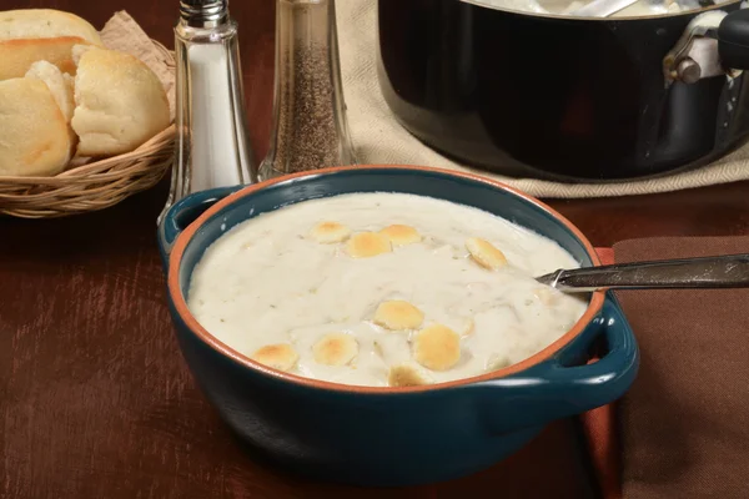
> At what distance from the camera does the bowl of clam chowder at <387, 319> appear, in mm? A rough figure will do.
499
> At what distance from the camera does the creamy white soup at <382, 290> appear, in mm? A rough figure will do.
522
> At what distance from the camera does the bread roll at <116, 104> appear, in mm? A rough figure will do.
657
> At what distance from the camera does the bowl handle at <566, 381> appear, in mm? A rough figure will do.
443
